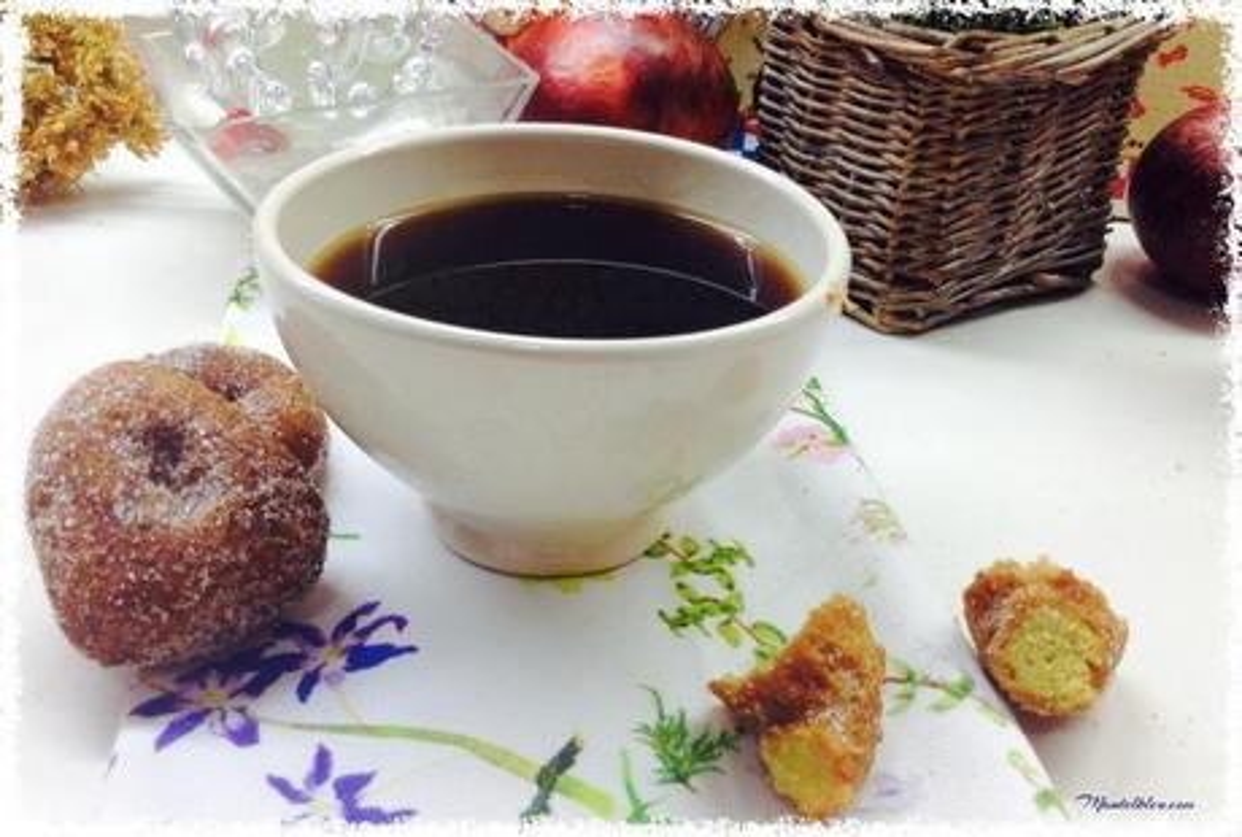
### what depth is the white ceramic bowl at
Report lengths in centimetres. Just the number.
45.4

### Can I get the width of the floral napkin? Report lengths in centimetres. Just the number.
18.3

### What depth does the camera see the glass dish at? Report lengths in centimetres. Just the number.
74.0

